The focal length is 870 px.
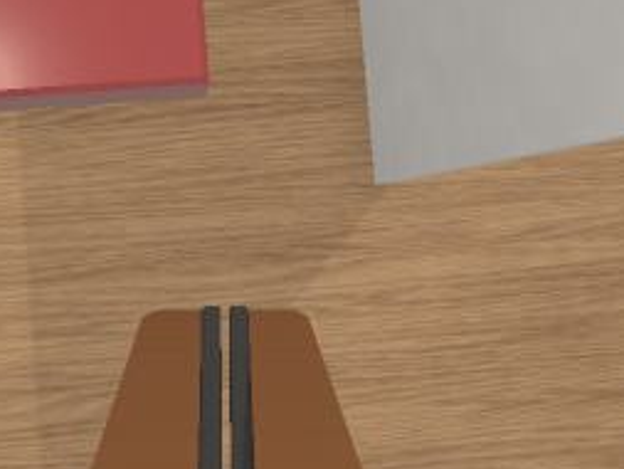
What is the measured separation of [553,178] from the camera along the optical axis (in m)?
1.119

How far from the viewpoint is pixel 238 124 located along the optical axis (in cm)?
105.3

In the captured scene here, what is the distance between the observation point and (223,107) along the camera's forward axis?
1.050 m

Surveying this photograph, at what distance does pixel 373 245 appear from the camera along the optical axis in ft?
3.550

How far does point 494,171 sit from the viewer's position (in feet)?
3.629
